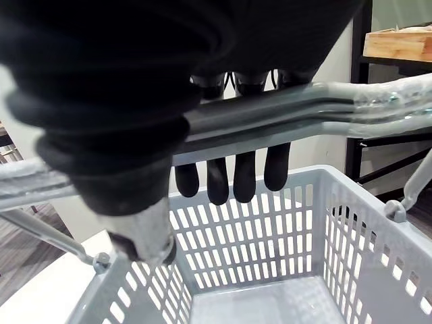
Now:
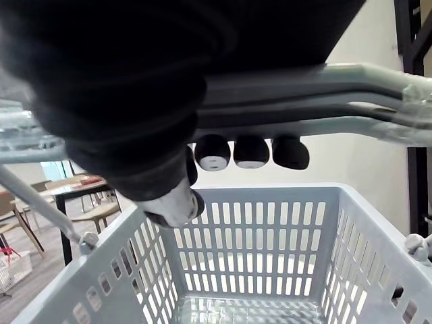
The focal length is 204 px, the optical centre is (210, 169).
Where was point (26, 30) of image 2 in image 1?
on the gripper
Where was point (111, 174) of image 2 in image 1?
on the gripper
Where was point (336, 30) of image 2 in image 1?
on the gripper
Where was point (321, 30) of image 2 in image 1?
on the gripper
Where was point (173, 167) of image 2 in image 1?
on the gripper
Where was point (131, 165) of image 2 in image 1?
on the gripper
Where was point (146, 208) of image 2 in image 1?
on the gripper
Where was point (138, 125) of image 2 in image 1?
on the gripper
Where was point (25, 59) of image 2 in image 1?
on the gripper
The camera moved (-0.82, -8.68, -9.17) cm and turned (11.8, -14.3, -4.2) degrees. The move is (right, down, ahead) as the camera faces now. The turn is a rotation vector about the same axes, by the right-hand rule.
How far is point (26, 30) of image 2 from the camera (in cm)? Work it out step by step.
In image 1: it moves with the camera, so can't triangulate
Depth by eye ≈ 4.1 cm
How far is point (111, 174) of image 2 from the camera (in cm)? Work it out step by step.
In image 1: it moves with the camera, so can't triangulate
Depth by eye ≈ 6.3 cm
